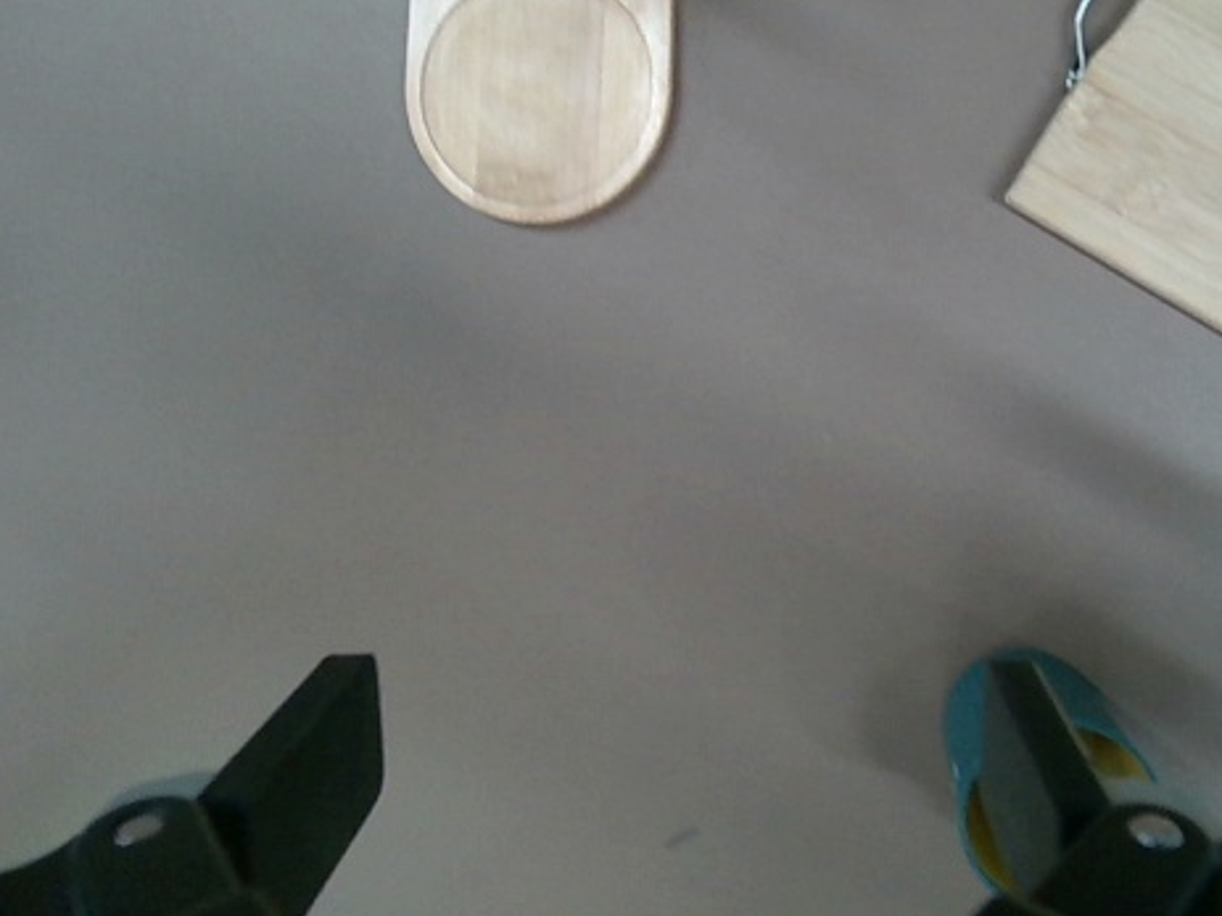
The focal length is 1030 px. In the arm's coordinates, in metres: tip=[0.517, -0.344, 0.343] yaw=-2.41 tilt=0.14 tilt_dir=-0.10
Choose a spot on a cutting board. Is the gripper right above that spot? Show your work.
Cutting board: pixel (1167, 162)
Where the gripper would land: (792, 464)
Offset right in the image ≈ 0.180 m
Offset up in the image ≈ 0.141 m
Image right, in the arm's axes = (cos(yaw), sin(yaw)) = (cos(-2.41), sin(-2.41)) = (-0.744, -0.668)
Image up, in the arm's axes = (-sin(yaw), cos(yaw)) = (0.668, -0.744)
Move = offset right × image right + offset up × image up = 0.180 × (-0.744, -0.668) + 0.141 × (0.668, -0.744) = (-0.040, -0.225) m
Goal = tip + move = (0.517, -0.344) + (-0.040, -0.225) = (0.477, -0.569) m
Distance to move = √((-0.040)² + (-0.225)²) = 0.229 m
Lined up (within 0.02 m)? 0.229 ≥ 0.02, so no
